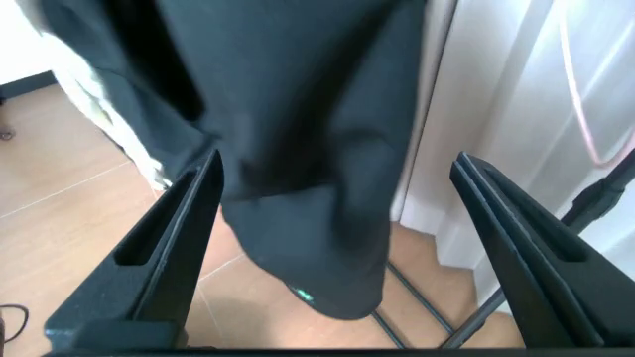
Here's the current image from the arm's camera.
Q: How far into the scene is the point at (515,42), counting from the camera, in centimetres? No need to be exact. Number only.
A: 64
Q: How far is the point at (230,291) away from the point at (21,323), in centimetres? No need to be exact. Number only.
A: 69
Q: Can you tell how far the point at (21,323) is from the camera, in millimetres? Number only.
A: 1058
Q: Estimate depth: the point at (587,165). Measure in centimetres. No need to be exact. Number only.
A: 61
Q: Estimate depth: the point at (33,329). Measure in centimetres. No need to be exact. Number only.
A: 105
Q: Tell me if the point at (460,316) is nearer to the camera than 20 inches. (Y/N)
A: N
